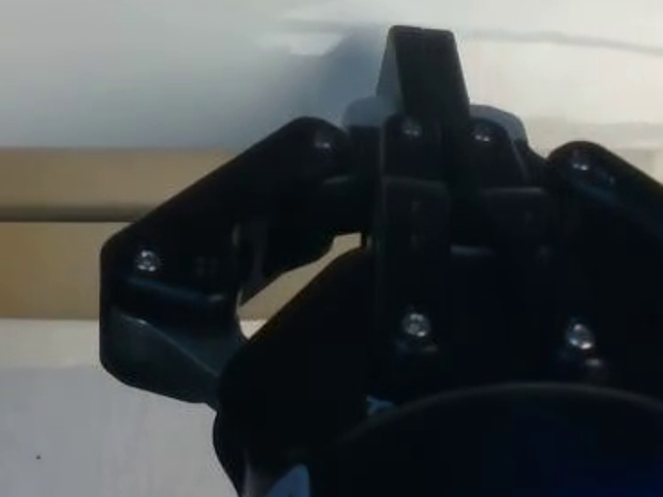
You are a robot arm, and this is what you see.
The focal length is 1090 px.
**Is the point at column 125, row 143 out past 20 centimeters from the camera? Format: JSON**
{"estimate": true}

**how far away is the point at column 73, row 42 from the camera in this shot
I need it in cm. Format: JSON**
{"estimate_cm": 26.6}

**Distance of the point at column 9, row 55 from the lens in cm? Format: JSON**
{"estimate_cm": 26.4}

